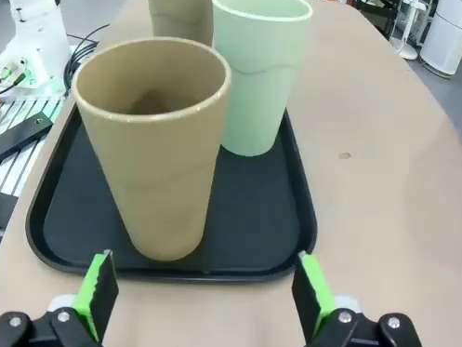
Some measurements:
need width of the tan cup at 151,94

In reality, the tan cup at 151,94 is 7.4 cm wide.

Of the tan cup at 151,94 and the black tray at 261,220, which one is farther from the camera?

Looking at the black tray at 261,220 and the tan cup at 151,94, the one further back is the black tray.

